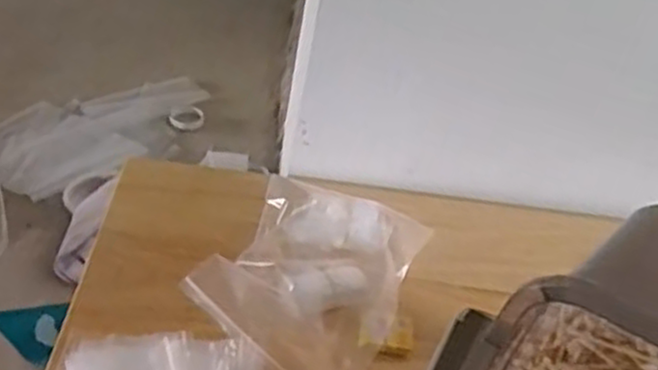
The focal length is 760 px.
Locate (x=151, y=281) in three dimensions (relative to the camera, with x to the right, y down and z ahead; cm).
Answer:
(-17.7, 9.6, 73.2)

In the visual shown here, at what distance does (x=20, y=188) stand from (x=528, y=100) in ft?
3.697

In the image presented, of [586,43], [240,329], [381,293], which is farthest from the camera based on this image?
[586,43]

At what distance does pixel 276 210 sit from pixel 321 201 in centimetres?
5.1

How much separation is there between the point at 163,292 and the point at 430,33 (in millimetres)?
398

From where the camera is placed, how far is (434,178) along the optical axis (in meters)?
0.898

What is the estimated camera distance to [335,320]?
2.386 feet

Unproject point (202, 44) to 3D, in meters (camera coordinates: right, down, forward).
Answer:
(-0.360, -0.393, 2.125)

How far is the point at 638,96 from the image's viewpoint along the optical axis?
85.6cm

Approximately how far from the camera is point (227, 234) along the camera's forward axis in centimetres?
79.9

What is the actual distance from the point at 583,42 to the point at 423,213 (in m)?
0.240

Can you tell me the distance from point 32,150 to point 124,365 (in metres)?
1.146

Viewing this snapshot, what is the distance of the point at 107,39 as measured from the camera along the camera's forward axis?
199.5 centimetres

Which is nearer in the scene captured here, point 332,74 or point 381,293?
point 381,293

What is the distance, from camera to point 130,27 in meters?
2.054

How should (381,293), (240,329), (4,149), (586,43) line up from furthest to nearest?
(4,149), (586,43), (381,293), (240,329)

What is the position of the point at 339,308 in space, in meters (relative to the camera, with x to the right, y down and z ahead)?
(0.008, 0.119, 0.733)

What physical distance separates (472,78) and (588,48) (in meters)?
0.116

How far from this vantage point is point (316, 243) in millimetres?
801

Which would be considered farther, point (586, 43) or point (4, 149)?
point (4, 149)

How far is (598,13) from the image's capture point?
0.848 meters

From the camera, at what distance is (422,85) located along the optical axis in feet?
2.862

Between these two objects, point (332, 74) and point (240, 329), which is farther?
point (332, 74)
